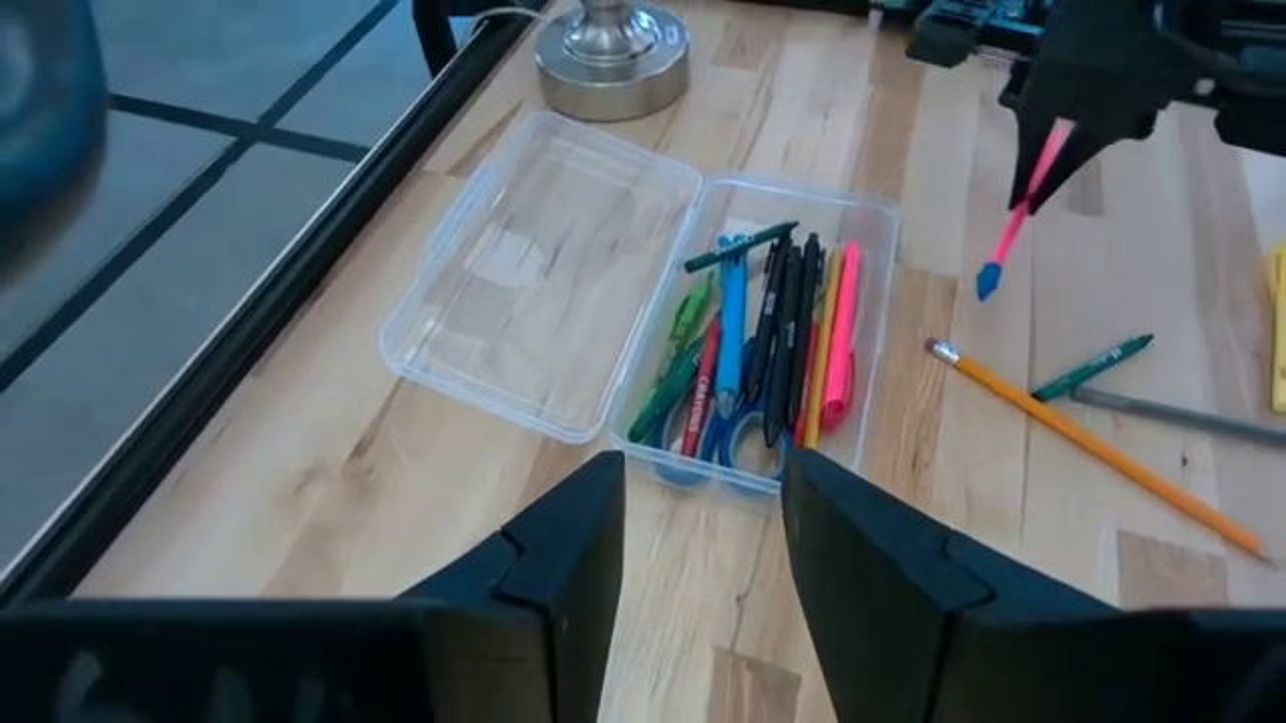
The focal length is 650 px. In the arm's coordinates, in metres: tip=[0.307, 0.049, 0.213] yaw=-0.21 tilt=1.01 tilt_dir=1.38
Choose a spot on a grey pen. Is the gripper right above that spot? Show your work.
Grey pen: at (1106, 400)
Where the gripper would land: (688, 719)
Error right in the image ≈ 0.235 m
Error up in the image ≈ 0.151 m
Image right, in the arm's axes = (cos(yaw), sin(yaw)) = (cos(-0.21), sin(-0.21)) = (0.978, -0.208)
Image up, in the arm's axes = (-sin(yaw), cos(yaw)) = (0.208, 0.978)
Move = error right × image right + error up × image up = 0.235 × (0.978, -0.208) + 0.151 × (0.208, 0.978) = (0.261, 0.099) m
Target = tip + move = (0.307, 0.049) + (0.261, 0.099) = (0.568, 0.148) m
Distance to move = √(0.261² + 0.099²) = 0.279 m
Lined up (within 0.02 m)? 0.279 ≥ 0.02, so no
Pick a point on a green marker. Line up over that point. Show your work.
Green marker: at (1059, 388)
Where the gripper would land: (688, 719)
Error right in the image ≈ 0.212 m
Error up in the image ≈ 0.161 m
Image right, in the arm's axes = (cos(yaw), sin(yaw)) = (cos(-0.21), sin(-0.21)) = (0.978, -0.208)
Image up, in the arm's axes = (-sin(yaw), cos(yaw)) = (0.208, 0.978)
Move = error right × image right + error up × image up = 0.212 × (0.978, -0.208) + 0.161 × (0.208, 0.978) = (0.241, 0.113) m
Target = tip + move = (0.307, 0.049) + (0.241, 0.113) = (0.548, 0.162) m
Distance to move = √(0.241² + 0.113²) = 0.266 m
Lined up before the move (within 0.02 m)? 0.266 ≥ 0.02, so no
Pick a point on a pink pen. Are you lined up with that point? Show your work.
Pink pen: at (836, 394)
Where the gripper would land: (688, 719)
Error right in the image ≈ 0.086 m
Error up in the image ≈ 0.153 m
Image right, in the arm's axes = (cos(yaw), sin(yaw)) = (cos(-0.21), sin(-0.21)) = (0.978, -0.208)
Image up, in the arm's axes = (-sin(yaw), cos(yaw)) = (0.208, 0.978)
Move = error right × image right + error up × image up = 0.086 × (0.978, -0.208) + 0.153 × (0.208, 0.978) = (0.116, 0.132) m
Target = tip + move = (0.307, 0.049) + (0.116, 0.132) = (0.423, 0.181) m
Distance to move = √(0.116² + 0.132²) = 0.176 m
Lined up (within 0.02 m)? 0.176 ≥ 0.02, so no
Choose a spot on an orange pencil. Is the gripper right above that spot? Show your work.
Orange pencil: at (1176, 495)
Where the gripper would land: (688, 719)
Error right in the image ≈ 0.248 m
Error up in the image ≈ 0.096 m
Image right, in the arm's axes = (cos(yaw), sin(yaw)) = (cos(-0.21), sin(-0.21)) = (0.978, -0.208)
Image up, in the arm's axes = (-sin(yaw), cos(yaw)) = (0.208, 0.978)
Move = error right × image right + error up × image up = 0.248 × (0.978, -0.208) + 0.096 × (0.208, 0.978) = (0.263, 0.042) m
Target = tip + move = (0.307, 0.049) + (0.263, 0.042) = (0.570, 0.091) m
Distance to move = √(0.263² + 0.042²) = 0.266 m
Lined up (within 0.02 m)? 0.266 ≥ 0.02, so no
